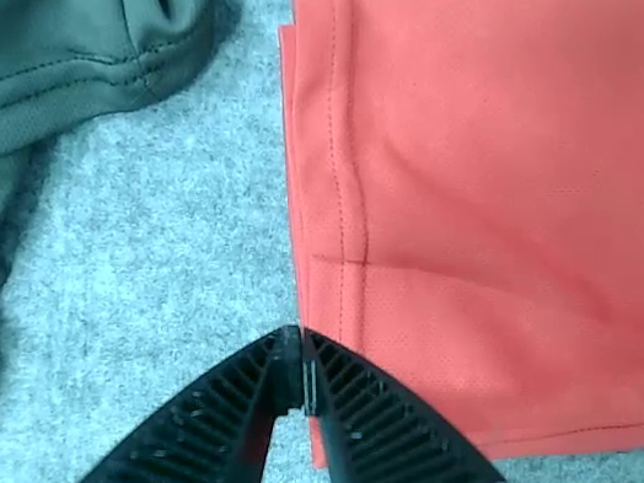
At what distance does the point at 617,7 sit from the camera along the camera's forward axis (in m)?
0.167

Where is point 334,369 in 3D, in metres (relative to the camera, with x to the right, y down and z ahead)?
(0.003, 0.027, 0.116)

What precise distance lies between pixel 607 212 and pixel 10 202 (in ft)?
0.619

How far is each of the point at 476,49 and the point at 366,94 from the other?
0.035m

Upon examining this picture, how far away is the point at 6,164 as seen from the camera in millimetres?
169

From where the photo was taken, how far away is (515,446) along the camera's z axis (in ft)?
0.573

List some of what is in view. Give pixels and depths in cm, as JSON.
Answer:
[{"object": "red shirt", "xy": [510, 207], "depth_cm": 17.1}]

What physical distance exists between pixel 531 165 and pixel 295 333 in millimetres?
92

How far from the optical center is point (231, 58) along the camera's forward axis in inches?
6.96

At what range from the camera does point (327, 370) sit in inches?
4.48

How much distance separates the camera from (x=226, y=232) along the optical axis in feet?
0.594

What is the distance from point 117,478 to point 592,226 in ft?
0.489

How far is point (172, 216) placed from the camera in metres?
0.181

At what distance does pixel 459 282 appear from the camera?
0.572ft

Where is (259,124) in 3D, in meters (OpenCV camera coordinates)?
(-0.020, -0.037, 0.178)
